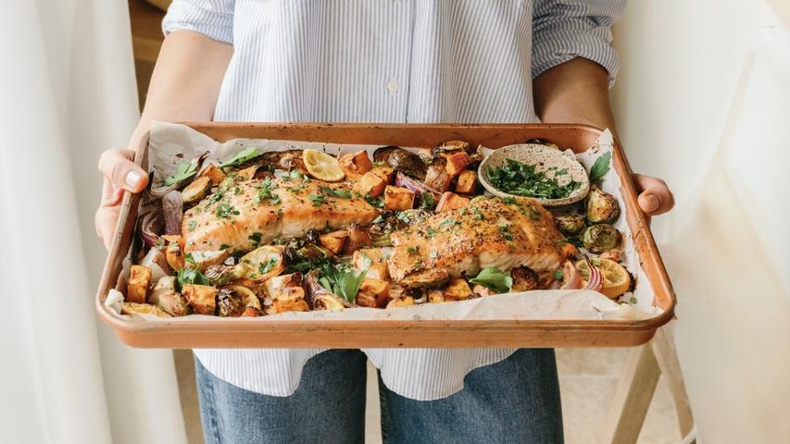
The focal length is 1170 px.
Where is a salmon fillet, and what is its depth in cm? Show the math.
Pixel: (270, 214)
Opposite edges: (181, 225), (372, 206)
Span in pixels = sqrt((372 - 181)^2 + (225 - 206)^2) = 192 px
Real span ≈ 15.5 cm
Distance from the camera = focal length * real span / span in pixels = 1170 * 15.5 / 192 = 94.5 cm
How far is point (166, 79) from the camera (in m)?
1.103
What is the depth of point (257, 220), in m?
0.934
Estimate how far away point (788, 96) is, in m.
0.949
